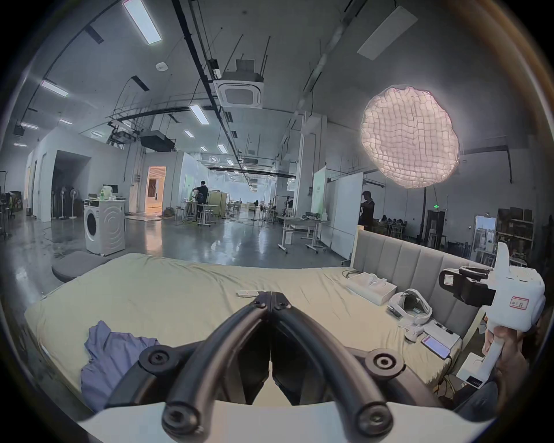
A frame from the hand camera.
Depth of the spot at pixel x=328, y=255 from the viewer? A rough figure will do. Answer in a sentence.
The depth is 12 feet.
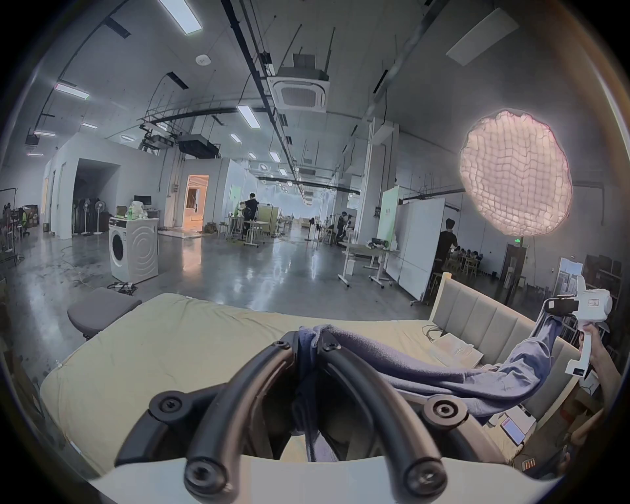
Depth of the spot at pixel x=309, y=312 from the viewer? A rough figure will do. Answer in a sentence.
The depth is 7 feet.
